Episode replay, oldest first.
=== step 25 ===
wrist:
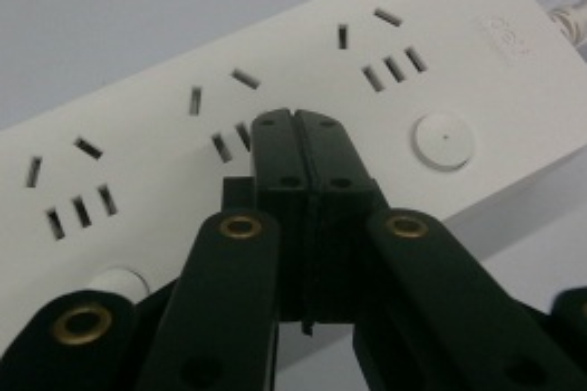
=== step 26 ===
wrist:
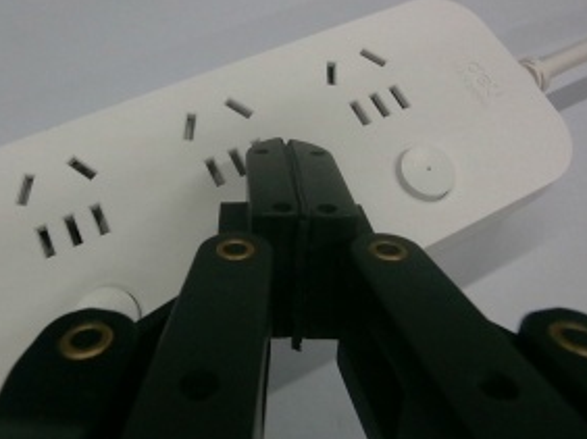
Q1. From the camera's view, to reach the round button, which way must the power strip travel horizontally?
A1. right

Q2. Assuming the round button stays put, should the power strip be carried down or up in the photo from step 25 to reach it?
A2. down

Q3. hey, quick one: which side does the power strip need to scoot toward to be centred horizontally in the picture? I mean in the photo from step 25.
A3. left

